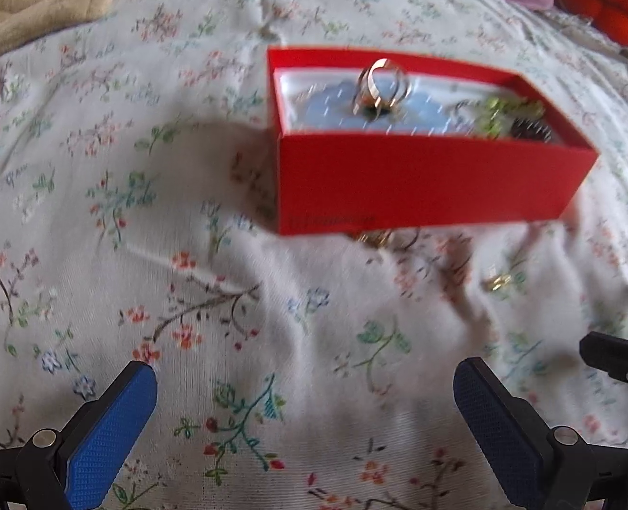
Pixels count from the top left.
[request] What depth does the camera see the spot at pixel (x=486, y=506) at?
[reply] About 3.7 in.
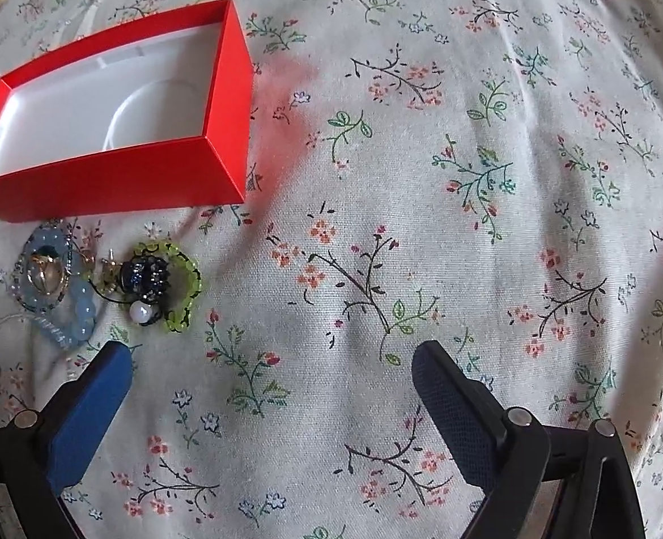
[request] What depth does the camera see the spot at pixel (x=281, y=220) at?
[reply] About 6.1 in.
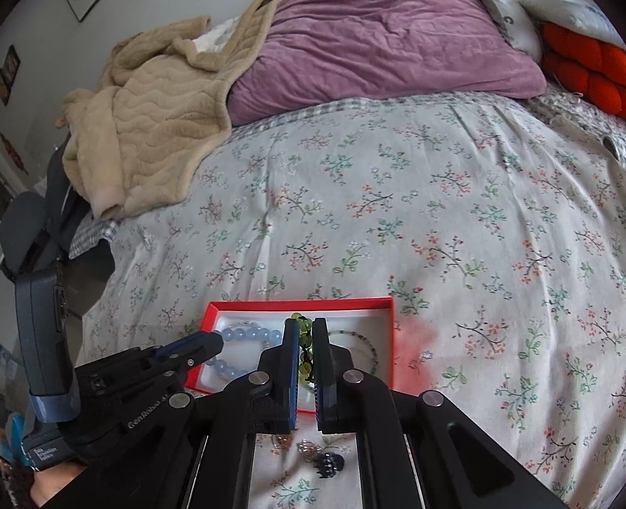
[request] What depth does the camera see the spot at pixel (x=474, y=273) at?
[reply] About 8.9 in.
